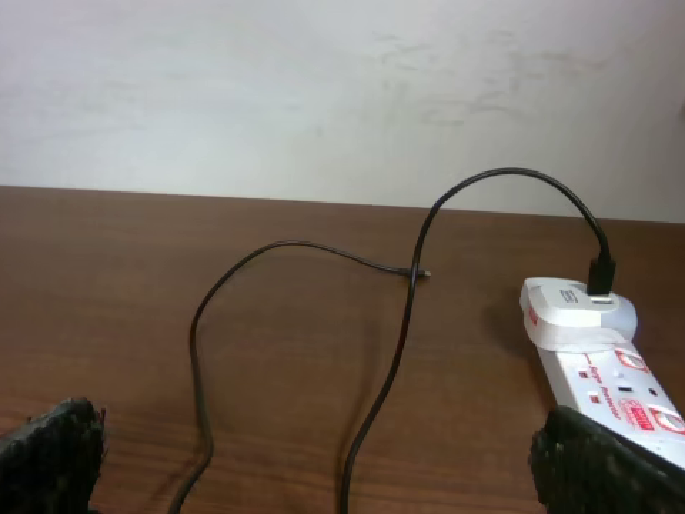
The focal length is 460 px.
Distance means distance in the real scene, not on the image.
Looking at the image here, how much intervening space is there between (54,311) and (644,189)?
67.4cm

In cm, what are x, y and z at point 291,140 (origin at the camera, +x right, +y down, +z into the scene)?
(-6.6, -14.9, 59.4)

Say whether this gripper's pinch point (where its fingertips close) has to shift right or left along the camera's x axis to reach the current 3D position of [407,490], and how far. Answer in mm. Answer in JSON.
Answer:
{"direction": "right", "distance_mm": 42}

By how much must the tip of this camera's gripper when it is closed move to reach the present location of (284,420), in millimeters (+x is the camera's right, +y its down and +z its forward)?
(-35, 74, 213)

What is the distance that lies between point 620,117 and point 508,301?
0.287m

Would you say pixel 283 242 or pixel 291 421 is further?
pixel 283 242

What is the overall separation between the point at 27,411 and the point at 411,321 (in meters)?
0.297

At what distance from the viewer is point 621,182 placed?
1.924ft

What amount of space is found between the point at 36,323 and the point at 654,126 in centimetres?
68.2

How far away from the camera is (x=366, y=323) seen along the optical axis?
15.85 inches

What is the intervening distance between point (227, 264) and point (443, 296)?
220mm

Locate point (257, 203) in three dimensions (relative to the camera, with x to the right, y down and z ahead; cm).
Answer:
(-11.5, -7.2, 62.2)

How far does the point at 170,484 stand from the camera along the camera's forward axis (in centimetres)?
26.4

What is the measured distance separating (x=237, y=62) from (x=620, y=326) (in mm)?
481

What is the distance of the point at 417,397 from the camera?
33.1 cm

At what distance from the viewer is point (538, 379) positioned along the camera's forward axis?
1.154 ft

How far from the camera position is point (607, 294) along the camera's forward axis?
34.1cm

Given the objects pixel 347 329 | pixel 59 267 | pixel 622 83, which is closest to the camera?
pixel 347 329

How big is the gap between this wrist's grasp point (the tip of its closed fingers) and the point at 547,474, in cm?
4.7

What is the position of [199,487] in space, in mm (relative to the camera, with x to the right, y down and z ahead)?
(-83, 133, 263)

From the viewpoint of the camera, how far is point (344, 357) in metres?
0.363

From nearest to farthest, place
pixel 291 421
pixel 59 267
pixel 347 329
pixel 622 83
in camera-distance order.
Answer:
1. pixel 291 421
2. pixel 347 329
3. pixel 59 267
4. pixel 622 83

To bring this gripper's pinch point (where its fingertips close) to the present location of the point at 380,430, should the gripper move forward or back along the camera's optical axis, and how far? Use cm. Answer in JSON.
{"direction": "forward", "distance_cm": 20.9}

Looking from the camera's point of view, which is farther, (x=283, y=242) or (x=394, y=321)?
(x=283, y=242)

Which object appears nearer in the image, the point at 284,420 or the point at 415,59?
the point at 284,420

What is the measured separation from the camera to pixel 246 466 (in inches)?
10.88

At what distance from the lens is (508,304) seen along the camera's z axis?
434mm
